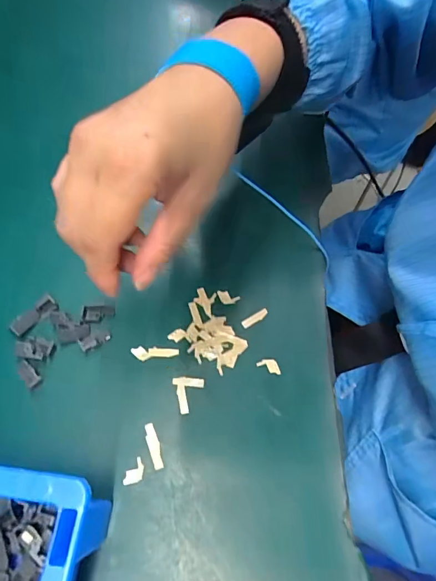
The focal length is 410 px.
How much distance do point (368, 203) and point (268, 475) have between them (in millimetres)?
736

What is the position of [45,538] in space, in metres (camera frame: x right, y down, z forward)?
(-0.097, 0.139, 0.229)

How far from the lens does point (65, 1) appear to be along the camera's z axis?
2.253 feet

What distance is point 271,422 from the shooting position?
283 millimetres

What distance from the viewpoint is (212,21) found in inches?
19.02

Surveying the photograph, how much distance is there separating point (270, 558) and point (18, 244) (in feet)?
0.97

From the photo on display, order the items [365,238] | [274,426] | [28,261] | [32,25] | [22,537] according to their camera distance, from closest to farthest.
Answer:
[22,537] → [274,426] → [28,261] → [365,238] → [32,25]

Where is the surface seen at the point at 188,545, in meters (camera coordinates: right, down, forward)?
(-0.018, 0.157, 0.251)

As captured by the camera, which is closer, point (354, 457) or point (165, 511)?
point (165, 511)

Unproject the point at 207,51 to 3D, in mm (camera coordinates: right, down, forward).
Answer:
(-6, -124, 212)

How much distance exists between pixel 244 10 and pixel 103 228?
15.0 cm

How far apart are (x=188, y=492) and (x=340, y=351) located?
6.39 inches

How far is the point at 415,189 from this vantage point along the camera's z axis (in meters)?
0.26

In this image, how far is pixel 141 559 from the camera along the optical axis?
248 millimetres

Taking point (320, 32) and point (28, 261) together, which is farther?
point (28, 261)

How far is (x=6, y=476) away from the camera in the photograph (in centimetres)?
20.2

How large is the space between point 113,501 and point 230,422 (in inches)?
3.51

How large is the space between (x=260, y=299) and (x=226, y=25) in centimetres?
18.2

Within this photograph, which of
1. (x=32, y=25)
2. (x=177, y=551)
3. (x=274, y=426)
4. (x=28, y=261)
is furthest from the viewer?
(x=32, y=25)

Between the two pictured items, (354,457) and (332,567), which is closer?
(332,567)

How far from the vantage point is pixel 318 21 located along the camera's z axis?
0.793 feet

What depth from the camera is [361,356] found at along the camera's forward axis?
331mm

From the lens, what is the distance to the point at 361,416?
35.5 cm
